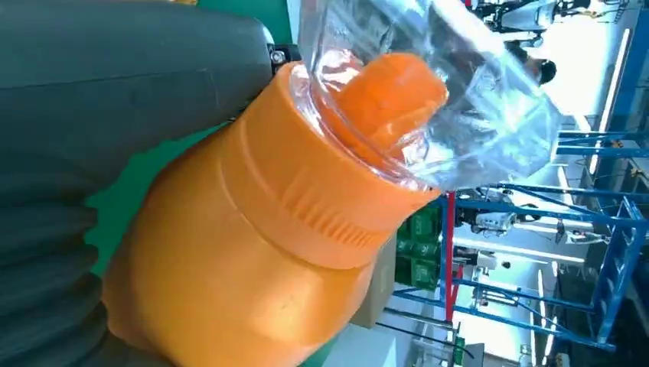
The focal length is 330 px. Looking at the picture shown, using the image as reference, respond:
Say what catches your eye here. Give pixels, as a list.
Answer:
- clear cap [428, 92]

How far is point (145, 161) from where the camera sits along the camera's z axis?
402 mm
